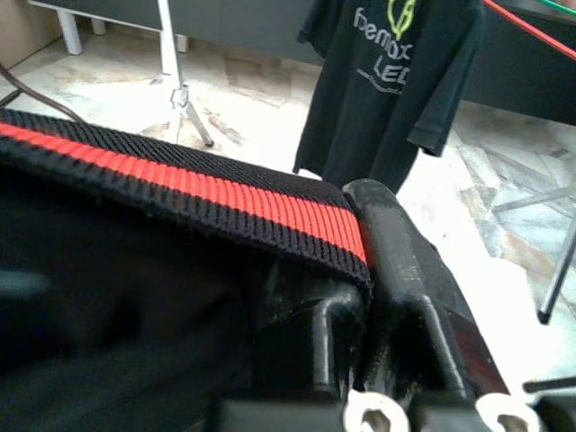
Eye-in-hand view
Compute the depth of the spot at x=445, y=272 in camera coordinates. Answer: It's about 6.7 cm away.
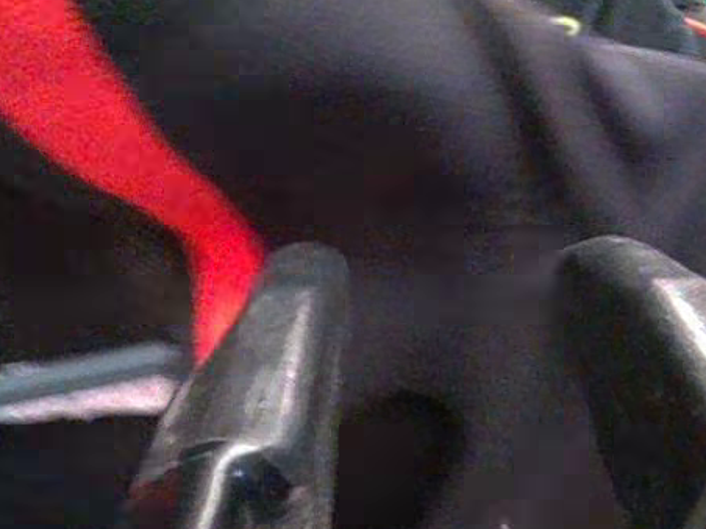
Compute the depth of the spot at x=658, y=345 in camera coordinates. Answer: It's about 6.8 cm away.
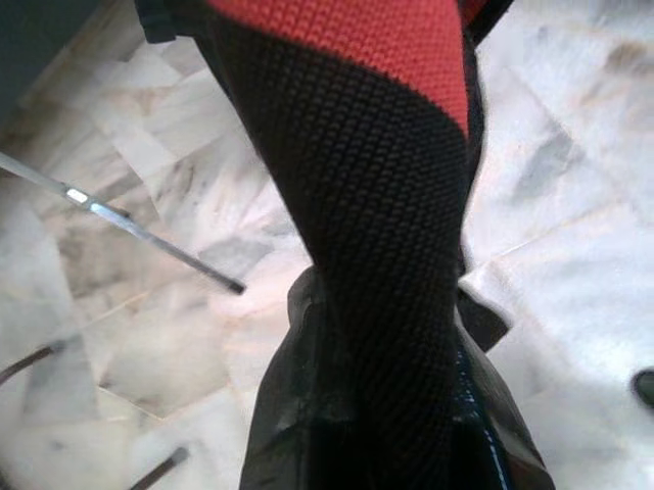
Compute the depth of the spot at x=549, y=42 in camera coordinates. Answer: It's about 97.6 cm away.
